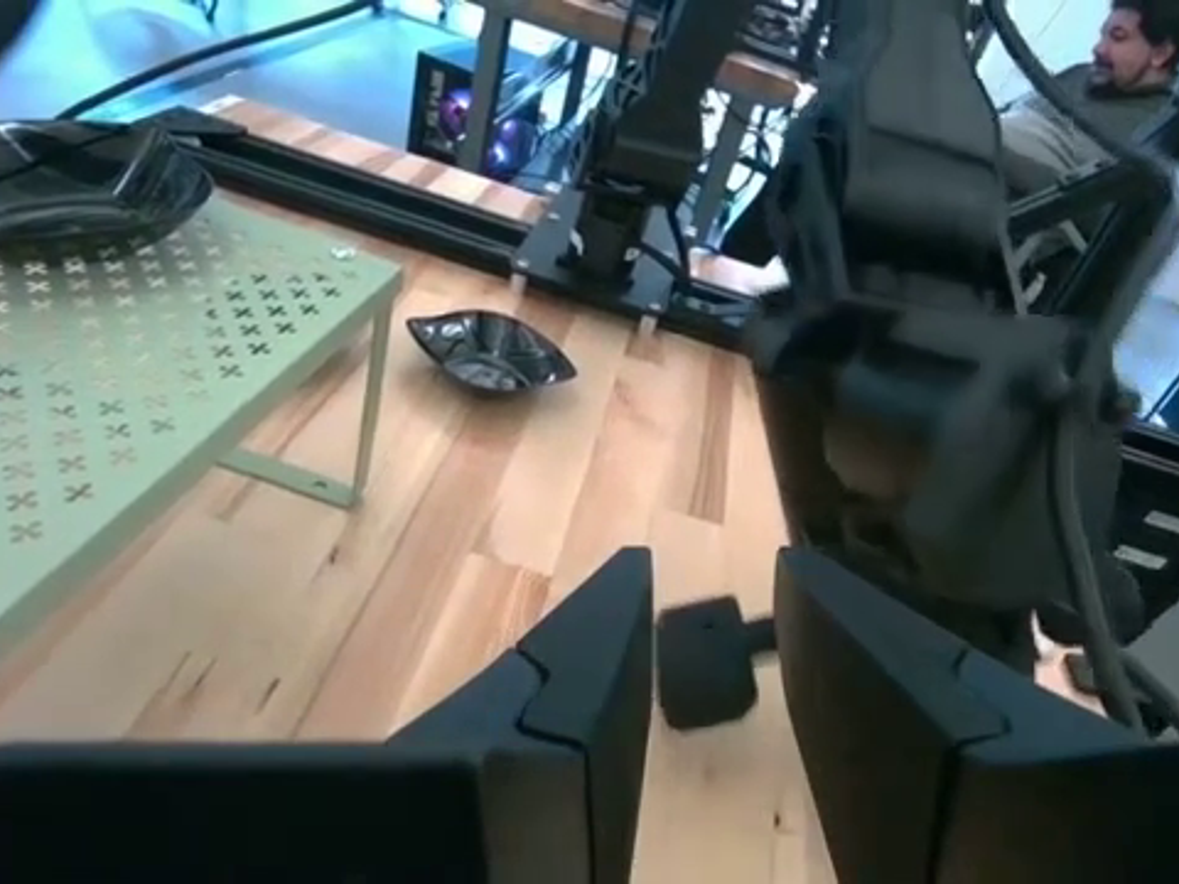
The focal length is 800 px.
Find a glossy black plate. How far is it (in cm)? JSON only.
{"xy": [490, 352], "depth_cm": 51.6}
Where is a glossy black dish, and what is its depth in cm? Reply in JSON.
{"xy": [60, 185], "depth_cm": 26.2}
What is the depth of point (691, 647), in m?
0.330
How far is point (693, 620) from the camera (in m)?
0.345
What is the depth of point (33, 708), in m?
0.285
